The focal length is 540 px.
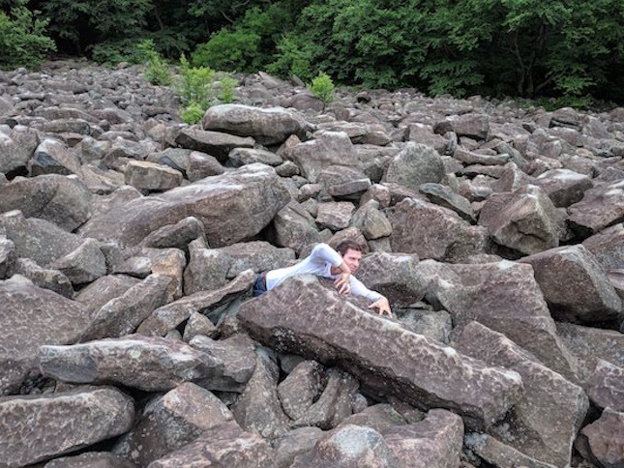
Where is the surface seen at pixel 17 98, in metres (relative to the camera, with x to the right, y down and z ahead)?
(-5.49, -2.54, 10.21)

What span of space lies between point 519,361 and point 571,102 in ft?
51.7

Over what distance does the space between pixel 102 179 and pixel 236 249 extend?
2.41 metres

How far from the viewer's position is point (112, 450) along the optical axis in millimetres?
2908

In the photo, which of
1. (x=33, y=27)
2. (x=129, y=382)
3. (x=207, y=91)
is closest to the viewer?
(x=129, y=382)

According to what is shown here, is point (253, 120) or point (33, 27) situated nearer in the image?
point (253, 120)

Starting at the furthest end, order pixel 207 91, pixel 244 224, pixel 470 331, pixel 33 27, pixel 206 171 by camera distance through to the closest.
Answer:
pixel 33 27, pixel 207 91, pixel 206 171, pixel 244 224, pixel 470 331

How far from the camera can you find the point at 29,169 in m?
5.93

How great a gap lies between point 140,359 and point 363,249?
2.56m

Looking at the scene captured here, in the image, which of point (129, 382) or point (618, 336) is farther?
point (618, 336)

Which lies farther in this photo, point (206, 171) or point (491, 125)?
point (491, 125)

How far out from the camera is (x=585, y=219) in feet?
18.8

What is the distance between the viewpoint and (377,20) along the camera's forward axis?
62.7 ft

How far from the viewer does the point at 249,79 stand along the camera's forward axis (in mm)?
17873

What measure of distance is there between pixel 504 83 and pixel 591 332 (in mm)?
16888

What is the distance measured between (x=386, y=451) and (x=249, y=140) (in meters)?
5.47

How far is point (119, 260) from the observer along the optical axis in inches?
182

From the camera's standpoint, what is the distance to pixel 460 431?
10.0 ft

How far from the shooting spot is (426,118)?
11521 mm

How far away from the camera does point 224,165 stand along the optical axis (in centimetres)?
705

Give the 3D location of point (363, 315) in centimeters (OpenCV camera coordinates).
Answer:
(33, 53, 352)

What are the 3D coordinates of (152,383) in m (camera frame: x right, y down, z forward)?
(-0.88, 0.83, 3.00)

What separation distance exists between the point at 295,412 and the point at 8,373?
1.73 m
